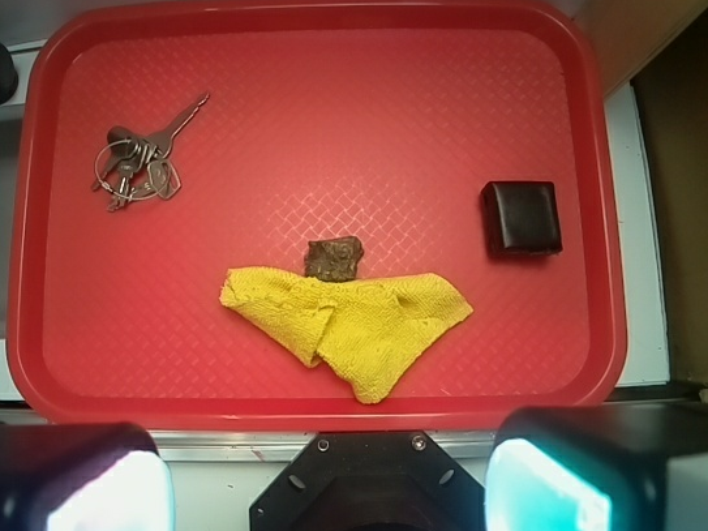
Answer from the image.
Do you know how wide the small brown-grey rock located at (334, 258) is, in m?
0.038 meters
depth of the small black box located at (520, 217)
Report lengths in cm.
28.4 centimeters
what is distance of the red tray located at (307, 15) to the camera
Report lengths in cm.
31.3 centimeters
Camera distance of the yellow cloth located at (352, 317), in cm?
28.6 centimeters
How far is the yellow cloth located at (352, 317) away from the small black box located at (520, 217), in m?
0.132 meters
